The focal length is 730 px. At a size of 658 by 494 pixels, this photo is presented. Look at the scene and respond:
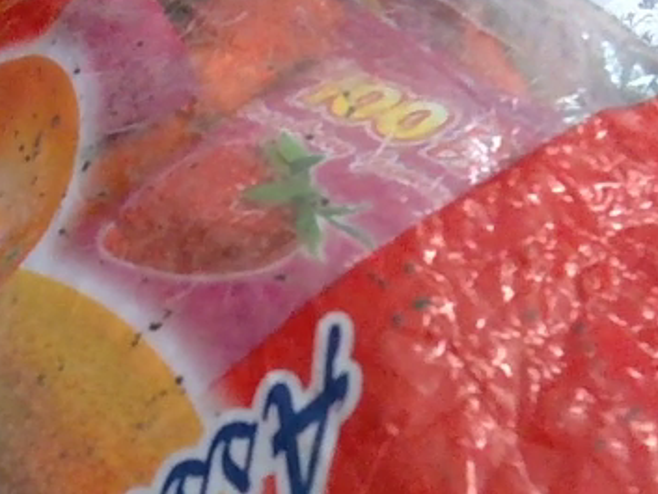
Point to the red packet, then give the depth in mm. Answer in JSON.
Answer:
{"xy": [401, 416], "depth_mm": 54}

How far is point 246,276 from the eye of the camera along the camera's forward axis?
2.38 inches

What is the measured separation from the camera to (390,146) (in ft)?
0.213

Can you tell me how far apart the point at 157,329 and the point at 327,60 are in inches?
1.19

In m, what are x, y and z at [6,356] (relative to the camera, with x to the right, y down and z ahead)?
(-0.031, 0.011, 0.067)

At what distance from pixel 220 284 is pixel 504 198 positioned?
2.5 cm

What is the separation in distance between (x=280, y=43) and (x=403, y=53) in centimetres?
1.2

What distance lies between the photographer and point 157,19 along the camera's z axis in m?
0.075

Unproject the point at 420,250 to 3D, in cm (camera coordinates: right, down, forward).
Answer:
(0.7, 0.0, 6.0)

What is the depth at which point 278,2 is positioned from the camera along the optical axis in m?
0.075

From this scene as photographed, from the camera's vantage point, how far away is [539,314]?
6.0 cm

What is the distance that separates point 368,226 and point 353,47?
2.1cm

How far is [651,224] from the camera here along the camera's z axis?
0.065m

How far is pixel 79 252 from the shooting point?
0.222 feet

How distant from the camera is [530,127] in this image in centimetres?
6.7
